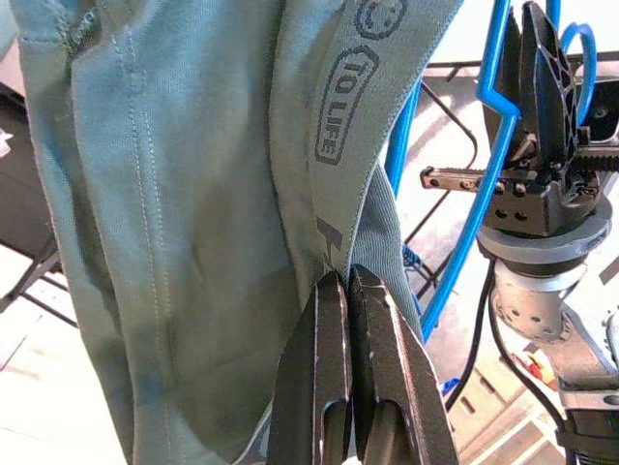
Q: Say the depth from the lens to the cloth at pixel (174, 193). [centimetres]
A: 11 centimetres.
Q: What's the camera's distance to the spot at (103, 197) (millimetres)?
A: 110 millimetres.
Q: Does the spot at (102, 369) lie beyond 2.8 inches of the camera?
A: Yep.
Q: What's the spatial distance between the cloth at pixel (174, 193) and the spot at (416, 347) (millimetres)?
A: 79 millimetres.
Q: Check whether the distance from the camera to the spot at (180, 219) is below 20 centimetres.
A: Yep.
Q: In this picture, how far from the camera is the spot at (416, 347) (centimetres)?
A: 8 centimetres.
